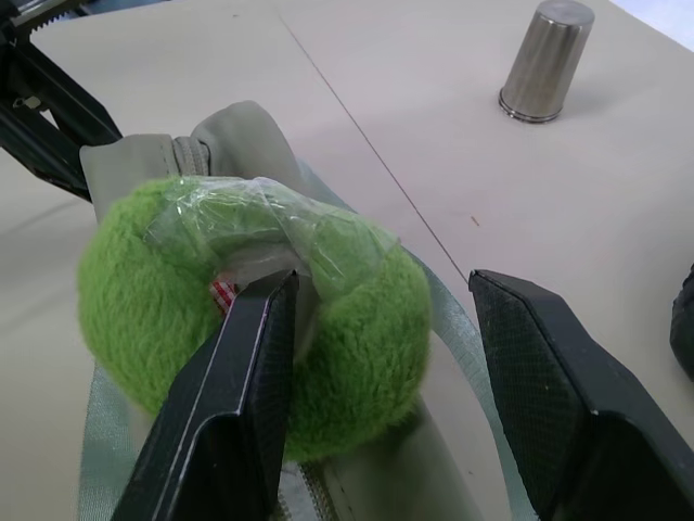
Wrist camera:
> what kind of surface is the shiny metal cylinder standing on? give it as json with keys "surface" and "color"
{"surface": "flat tabletop", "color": "off-white"}
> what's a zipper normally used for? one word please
fastening
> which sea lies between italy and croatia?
the adriatic sea
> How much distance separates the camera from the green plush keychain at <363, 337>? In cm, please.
9.0 centimetres.
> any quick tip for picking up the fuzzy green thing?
grip gently, it's soft
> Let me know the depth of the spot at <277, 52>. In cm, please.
46.9 centimetres.
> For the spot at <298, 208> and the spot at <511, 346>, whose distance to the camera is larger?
The spot at <298, 208>.
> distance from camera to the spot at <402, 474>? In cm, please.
10.3 centimetres.
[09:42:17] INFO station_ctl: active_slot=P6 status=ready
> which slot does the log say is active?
the active slot is P6.
